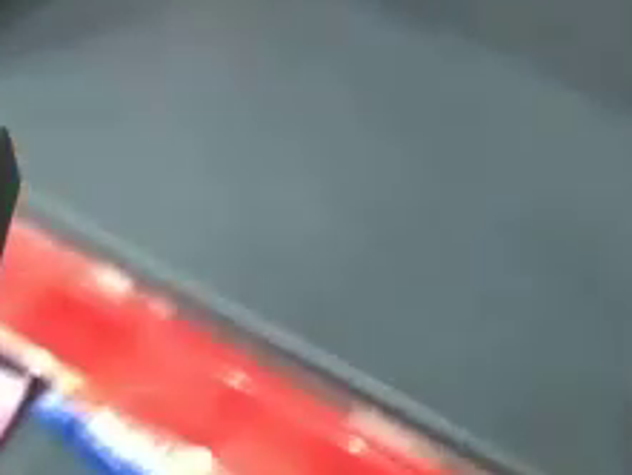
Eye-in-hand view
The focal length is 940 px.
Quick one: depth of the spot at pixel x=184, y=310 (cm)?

Roughly 26.8 cm.

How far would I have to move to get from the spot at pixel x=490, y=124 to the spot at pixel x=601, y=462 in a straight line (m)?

Roughly 0.123 m.

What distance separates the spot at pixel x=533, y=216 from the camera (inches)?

Roughly 11.9 in.

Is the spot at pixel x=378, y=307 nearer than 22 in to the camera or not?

Yes.

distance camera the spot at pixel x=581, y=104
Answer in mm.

Roughly 336 mm.

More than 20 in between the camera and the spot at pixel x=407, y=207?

No.

